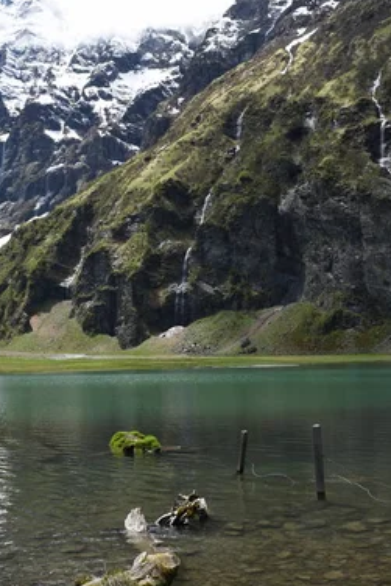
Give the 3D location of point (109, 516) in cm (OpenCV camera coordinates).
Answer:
(-413, 1068, 3659)

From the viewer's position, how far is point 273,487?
142ft

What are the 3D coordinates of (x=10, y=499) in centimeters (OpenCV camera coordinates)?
(-1005, 1116, 4096)

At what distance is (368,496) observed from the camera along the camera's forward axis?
40001mm

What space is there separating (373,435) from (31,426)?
33504mm

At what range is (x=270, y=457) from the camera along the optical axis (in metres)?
53.4

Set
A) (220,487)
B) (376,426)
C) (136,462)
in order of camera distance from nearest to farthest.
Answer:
(220,487), (136,462), (376,426)

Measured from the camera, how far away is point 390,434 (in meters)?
63.3

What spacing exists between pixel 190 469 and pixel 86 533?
1733 cm

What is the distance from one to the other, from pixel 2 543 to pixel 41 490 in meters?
11.7

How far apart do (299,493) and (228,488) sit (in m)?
4.11

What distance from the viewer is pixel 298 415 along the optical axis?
77.9 m

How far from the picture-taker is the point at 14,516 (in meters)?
36.7

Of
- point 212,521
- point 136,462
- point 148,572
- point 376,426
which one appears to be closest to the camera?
point 148,572

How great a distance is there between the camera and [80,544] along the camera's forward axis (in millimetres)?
31085

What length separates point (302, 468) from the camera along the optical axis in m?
48.9

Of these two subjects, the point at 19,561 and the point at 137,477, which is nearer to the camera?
the point at 19,561

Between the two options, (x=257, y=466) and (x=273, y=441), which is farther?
(x=273, y=441)

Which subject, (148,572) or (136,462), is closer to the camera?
(148,572)

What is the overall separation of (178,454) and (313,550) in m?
27.3

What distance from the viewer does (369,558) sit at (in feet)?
93.5

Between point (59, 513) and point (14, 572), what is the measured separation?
9.82 m

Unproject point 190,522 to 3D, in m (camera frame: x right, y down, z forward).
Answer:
(-0.25, 10.27, 34.50)
